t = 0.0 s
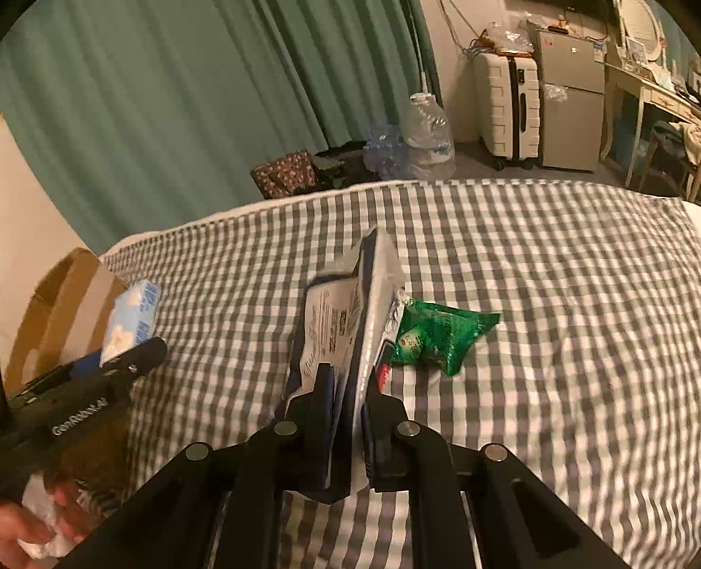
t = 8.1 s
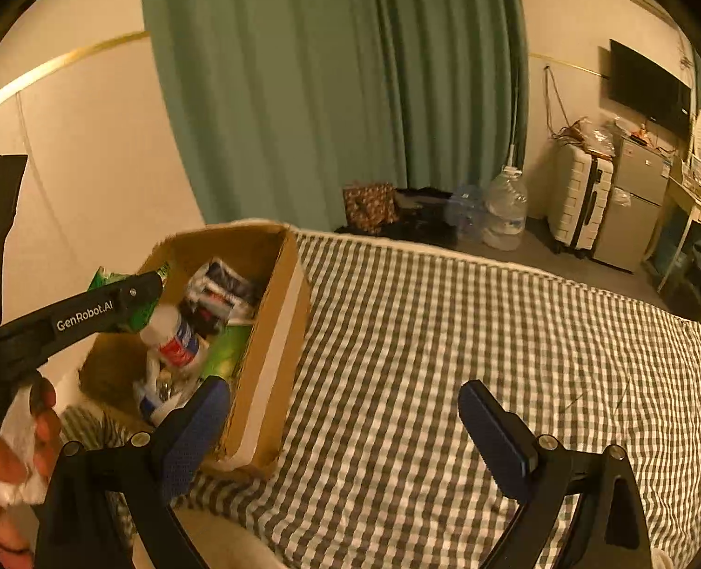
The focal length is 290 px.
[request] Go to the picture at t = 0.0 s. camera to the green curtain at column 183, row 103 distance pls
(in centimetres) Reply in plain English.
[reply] It's 79.0 cm away.
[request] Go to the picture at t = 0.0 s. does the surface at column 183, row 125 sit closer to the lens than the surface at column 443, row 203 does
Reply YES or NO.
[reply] NO.
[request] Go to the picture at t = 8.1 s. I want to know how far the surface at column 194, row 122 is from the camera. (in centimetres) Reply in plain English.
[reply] Roughly 60.8 cm from the viewpoint.
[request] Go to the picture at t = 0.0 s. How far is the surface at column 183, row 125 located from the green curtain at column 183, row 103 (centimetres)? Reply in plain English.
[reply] Looks like 10.6 cm.
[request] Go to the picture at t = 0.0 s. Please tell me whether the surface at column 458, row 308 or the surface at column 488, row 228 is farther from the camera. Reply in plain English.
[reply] The surface at column 488, row 228 is farther.
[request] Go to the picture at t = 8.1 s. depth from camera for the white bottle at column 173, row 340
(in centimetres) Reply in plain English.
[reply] 26.9 cm, roughly.
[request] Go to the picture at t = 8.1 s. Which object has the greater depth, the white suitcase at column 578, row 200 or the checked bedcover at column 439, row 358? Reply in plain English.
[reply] I'd go with the white suitcase.
